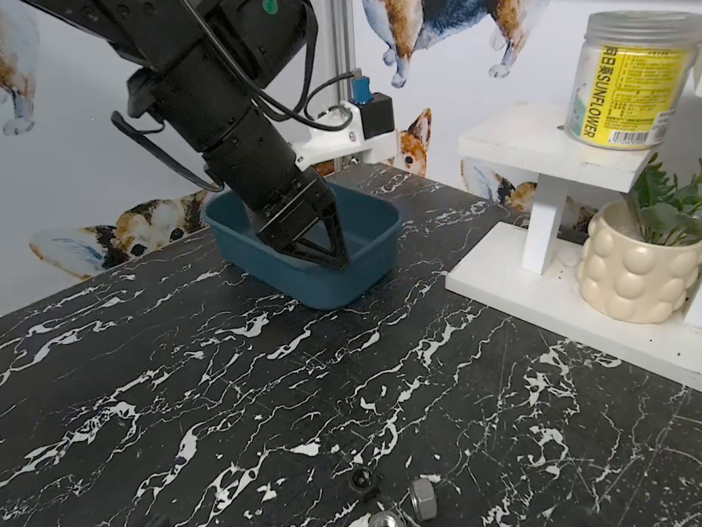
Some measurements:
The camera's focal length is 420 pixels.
Estimate depth: pixel (131,211).
Depth: 25.3 inches.
Please tell me whether pixel (460,283) or pixel (474,371) is farther from the camera.
Farther: pixel (460,283)
Which has more distance from the camera: pixel (34,95) or pixel (599,413)?
Pixel (34,95) is further away.
Depth estimate for pixel (348,278), please.
Around 18.0 inches.
Length of the straight line joining pixel (79,77) and pixel (348,278)?
Estimated: 16.3 inches.
Estimate, in the real 3D scene, the distance from pixel (131,211) to pixel (474,371).
roughly 21.2 inches
Estimate the distance between the camera and pixel (79,77).
The depth is 21.7 inches.
